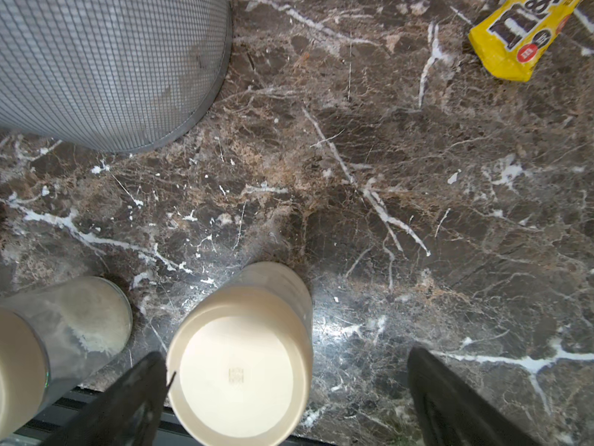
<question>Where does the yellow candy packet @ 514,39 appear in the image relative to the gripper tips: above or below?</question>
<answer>above</answer>
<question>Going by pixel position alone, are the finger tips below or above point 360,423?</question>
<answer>above</answer>
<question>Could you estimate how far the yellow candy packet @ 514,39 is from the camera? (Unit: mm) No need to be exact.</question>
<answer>about 203 millimetres</answer>
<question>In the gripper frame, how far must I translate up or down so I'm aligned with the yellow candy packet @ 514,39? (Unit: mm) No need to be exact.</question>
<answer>122 millimetres up</answer>
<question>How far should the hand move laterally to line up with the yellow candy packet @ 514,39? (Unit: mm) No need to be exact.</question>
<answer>183 millimetres right</answer>
